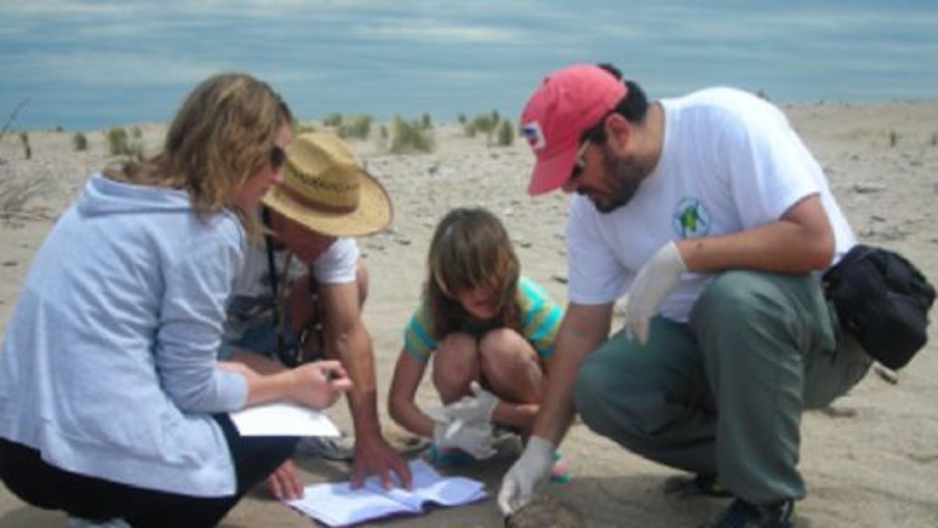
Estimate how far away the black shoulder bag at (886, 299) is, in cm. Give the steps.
Edges: (842, 256), (926, 343)
Actual size ~ 30.1 cm
Apparent size = sqrt((926 - 842)**2 + (343 - 256)**2) = 121 px
Focal length ~ 1090 px
Distance = focal length * actual size / apparent size = 1090 * 30.1 / 121 = 271.1 cm
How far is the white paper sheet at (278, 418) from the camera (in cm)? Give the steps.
Edges: (231, 420), (332, 421)
Actual size ~ 23.6 cm
Apparent size = sqrt((332 - 231)**2 + (421 - 420)**2) = 101 px
Distance = focal length * actual size / apparent size = 1090 * 23.6 / 101 = 254.7 cm
